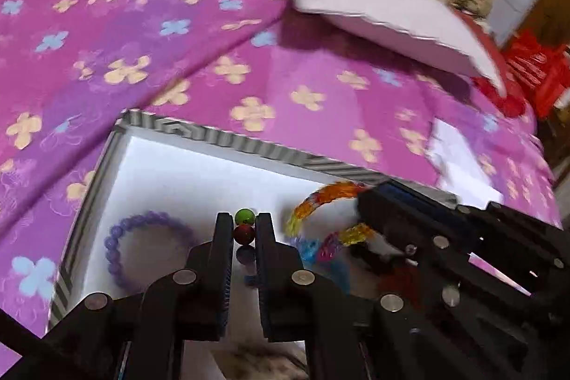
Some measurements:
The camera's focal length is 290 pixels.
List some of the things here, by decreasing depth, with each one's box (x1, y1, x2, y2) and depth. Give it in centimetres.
white paper: [427, 119, 503, 209], 29.3 cm
white box: [49, 110, 388, 327], 22.6 cm

